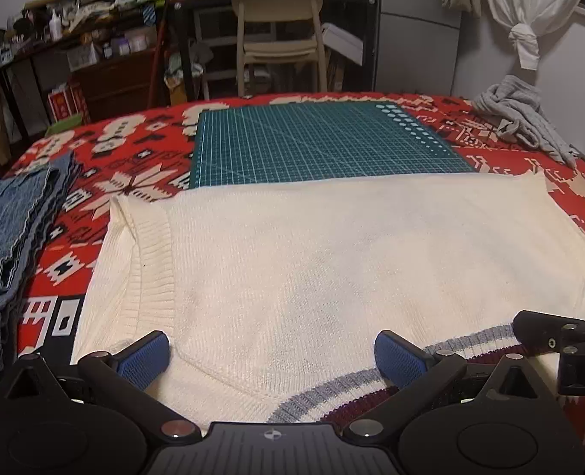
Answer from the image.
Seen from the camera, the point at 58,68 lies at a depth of 1500 mm.
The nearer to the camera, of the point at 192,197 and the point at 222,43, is the point at 192,197.
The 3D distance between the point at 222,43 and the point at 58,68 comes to 1169 mm.
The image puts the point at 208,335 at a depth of 151 mm.
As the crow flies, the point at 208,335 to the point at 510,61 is 1766 mm.
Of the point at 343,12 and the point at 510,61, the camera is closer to the point at 510,61.
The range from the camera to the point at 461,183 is 258 mm.
